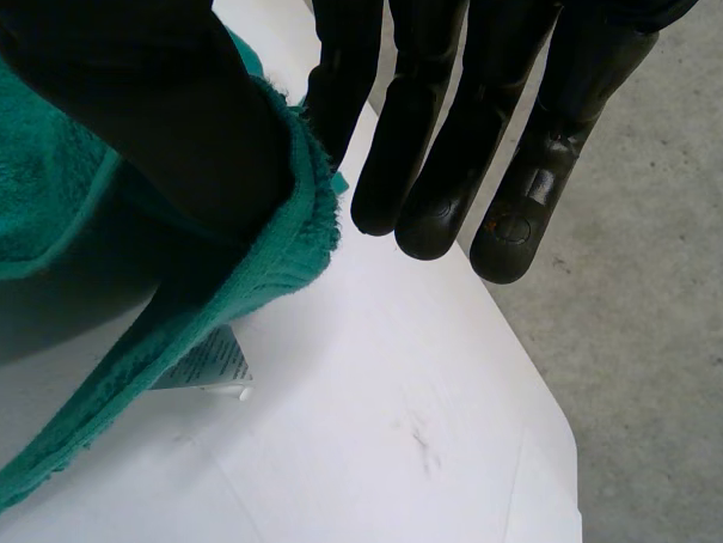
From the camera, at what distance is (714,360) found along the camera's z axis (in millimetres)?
604

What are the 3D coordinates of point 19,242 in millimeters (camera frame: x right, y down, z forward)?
(-141, -12, 191)

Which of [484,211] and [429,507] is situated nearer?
[429,507]

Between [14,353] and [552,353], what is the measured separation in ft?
2.163

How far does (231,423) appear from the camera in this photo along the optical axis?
0.230m

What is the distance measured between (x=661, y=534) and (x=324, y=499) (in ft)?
2.231

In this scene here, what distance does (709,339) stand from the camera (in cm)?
60.1

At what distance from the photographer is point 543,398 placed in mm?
647

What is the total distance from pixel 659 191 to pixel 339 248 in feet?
1.432

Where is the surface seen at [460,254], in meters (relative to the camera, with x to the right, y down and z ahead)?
(0.143, -0.025, 0.681)

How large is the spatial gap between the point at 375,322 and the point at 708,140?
0.472 m

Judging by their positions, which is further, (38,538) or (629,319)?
(629,319)

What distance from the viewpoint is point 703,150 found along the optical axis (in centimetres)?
55.5

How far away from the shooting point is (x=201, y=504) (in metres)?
0.199

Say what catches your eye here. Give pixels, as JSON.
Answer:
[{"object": "white label", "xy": [206, 364]}]

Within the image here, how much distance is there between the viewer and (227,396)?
23.7 cm

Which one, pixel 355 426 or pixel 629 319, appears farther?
pixel 629 319

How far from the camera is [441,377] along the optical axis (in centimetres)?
43.2
